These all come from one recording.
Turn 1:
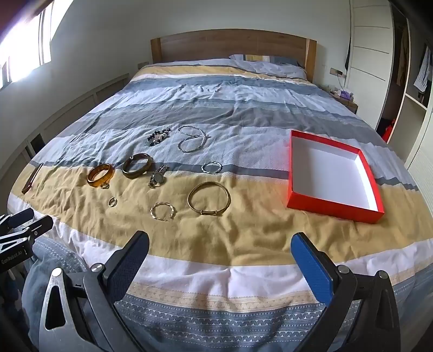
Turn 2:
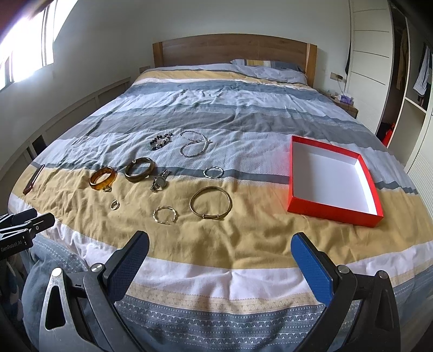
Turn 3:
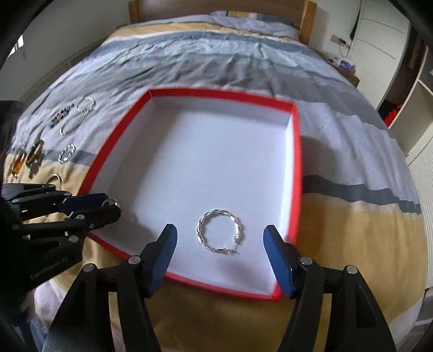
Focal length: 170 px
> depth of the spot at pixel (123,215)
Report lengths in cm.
15.1 centimetres
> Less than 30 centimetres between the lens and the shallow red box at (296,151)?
yes
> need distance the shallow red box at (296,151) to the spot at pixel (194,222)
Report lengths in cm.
12.0 centimetres
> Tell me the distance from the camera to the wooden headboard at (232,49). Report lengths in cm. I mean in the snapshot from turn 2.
134.1 centimetres
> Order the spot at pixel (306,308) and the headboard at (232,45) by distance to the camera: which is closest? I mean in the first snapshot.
the spot at pixel (306,308)
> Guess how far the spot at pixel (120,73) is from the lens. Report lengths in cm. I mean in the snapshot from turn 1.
148.9 centimetres
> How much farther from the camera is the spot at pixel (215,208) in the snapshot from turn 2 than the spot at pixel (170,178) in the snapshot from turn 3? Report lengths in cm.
10.4 centimetres
